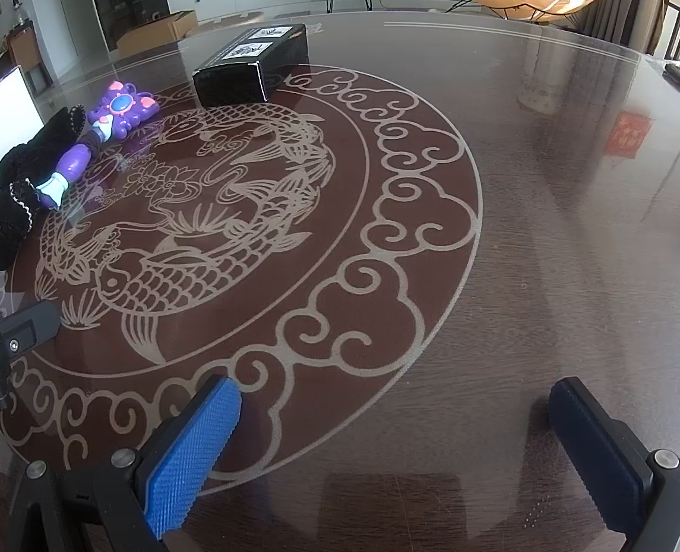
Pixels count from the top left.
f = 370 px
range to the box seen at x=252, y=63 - 226 mm
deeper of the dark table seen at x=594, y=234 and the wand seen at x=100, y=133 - The wand
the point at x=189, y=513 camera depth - 100 mm
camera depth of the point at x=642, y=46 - 1318 mm
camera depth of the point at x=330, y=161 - 196 mm
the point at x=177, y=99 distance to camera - 287 mm
